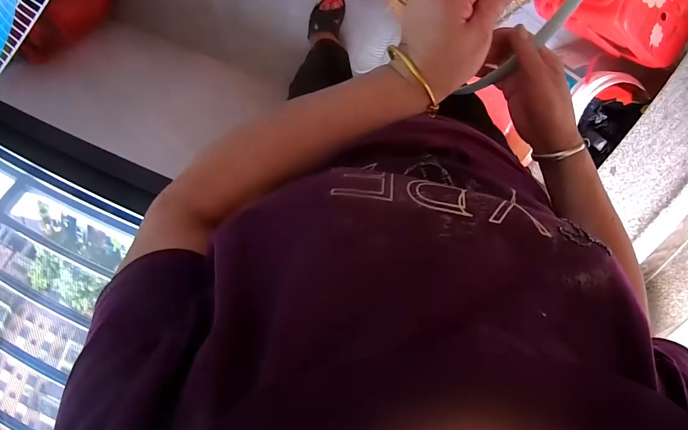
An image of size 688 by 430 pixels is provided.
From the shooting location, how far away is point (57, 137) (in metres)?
0.567

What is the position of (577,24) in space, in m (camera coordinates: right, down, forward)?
(0.606, -0.503, 0.776)

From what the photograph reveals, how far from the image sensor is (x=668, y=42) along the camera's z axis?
589 millimetres

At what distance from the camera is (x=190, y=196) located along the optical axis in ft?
0.896

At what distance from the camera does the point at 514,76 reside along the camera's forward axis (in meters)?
0.343

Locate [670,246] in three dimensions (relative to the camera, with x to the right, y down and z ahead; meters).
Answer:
(0.929, 0.096, 0.795)

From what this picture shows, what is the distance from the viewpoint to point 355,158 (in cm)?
28.5

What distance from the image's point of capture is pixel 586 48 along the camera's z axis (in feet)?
3.119

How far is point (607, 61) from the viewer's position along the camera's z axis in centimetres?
80.4

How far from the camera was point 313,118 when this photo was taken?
11.10 inches

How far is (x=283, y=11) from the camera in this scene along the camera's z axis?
0.975 metres
